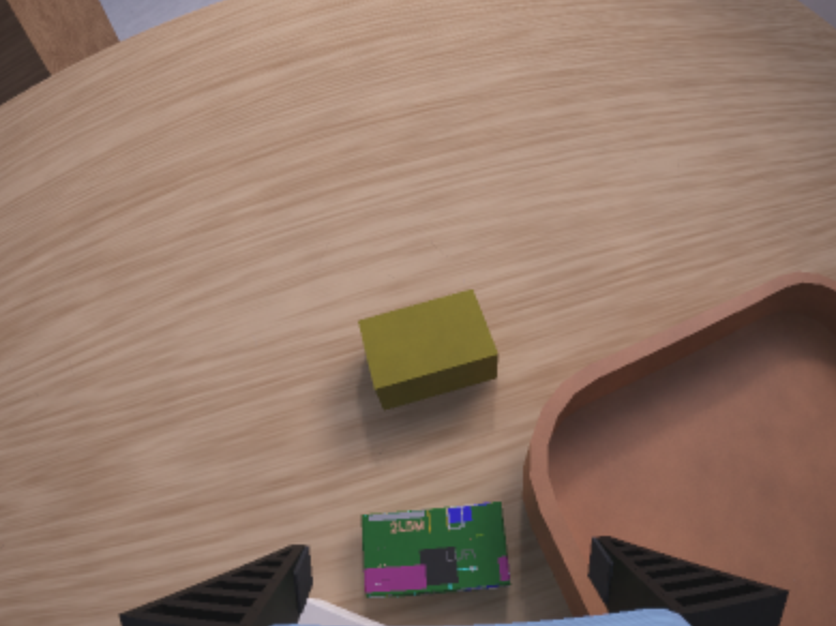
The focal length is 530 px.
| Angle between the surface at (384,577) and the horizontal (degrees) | 0 |
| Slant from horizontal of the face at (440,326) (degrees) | 0 |
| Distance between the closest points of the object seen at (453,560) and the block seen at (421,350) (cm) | 5.6 |
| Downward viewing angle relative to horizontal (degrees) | 57 |
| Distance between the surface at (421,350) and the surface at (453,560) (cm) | 10.0 |
